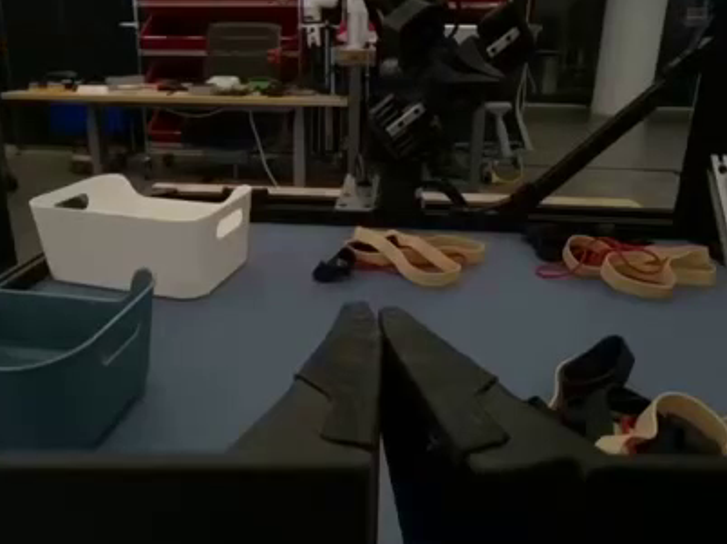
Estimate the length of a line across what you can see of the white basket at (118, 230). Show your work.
True size ≈ 20.4 cm
Edges: (36, 225), (247, 245)
Size in the image = √((247 − 36)² + (245 − 225)²) = 212 px
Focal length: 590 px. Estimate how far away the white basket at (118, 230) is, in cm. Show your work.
Depth = focal length × true size / size in the image = 590 × 20.4 / 212 = 56.8 cm
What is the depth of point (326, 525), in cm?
3.6
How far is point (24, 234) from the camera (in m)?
3.08
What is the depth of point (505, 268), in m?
0.60
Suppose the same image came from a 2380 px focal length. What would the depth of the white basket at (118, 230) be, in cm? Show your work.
Depth = focal length × true size / size in the image = 2380 × 20.4 / 212 = 229.0 cm
